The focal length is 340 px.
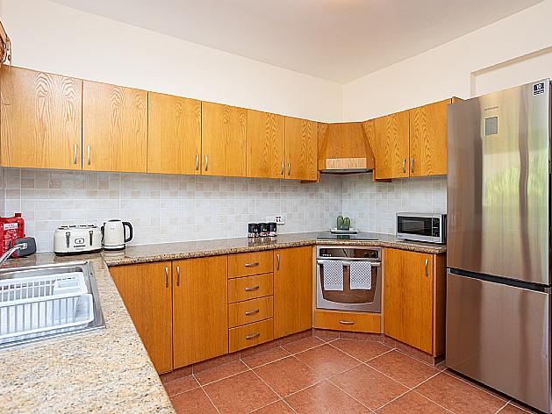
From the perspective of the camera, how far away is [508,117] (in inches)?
85.3

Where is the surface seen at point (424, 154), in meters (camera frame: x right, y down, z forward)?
(1.25, -0.44, 2.91)

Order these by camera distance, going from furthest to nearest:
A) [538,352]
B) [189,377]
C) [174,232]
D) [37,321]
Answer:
[174,232] > [189,377] > [538,352] > [37,321]

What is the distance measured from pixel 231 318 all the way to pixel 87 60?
2.29 m

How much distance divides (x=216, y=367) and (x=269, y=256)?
3.13ft

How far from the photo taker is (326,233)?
373cm

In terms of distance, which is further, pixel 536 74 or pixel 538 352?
pixel 536 74

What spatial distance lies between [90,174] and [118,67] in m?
0.89

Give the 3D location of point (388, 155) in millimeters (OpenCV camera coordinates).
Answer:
(1058, -484, 3234)

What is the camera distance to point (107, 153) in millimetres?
2355

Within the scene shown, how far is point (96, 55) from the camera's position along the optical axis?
2.60 m

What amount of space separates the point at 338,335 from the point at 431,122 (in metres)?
2.05

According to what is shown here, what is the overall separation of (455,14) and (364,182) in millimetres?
1775

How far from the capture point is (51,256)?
227 cm

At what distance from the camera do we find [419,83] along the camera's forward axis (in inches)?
132

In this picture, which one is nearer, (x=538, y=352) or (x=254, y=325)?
(x=538, y=352)

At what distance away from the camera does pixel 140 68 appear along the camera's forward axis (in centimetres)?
280

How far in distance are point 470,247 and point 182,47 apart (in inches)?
111

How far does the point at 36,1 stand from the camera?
7.72 ft

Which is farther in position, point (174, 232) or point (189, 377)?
point (174, 232)

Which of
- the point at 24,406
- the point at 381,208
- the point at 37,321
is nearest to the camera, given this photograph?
the point at 24,406

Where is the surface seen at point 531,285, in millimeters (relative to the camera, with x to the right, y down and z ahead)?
(1531, 472, 2080)

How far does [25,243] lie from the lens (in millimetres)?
2143
